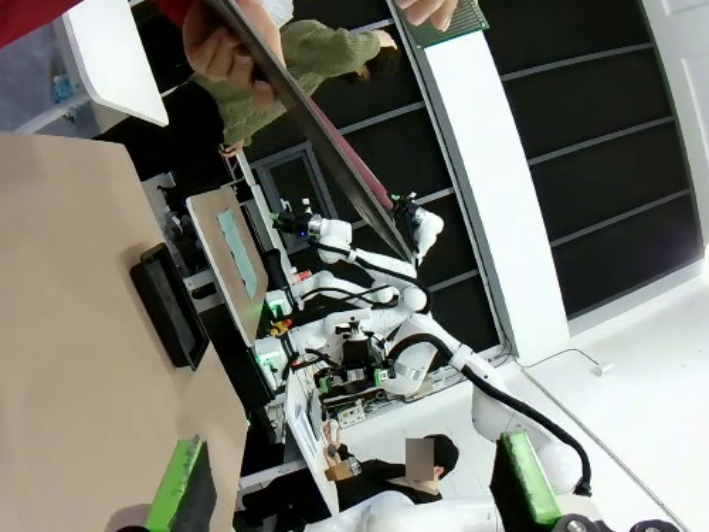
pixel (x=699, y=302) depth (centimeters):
471
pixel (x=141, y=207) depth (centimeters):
83
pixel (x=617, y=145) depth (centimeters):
491
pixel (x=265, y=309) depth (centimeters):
254
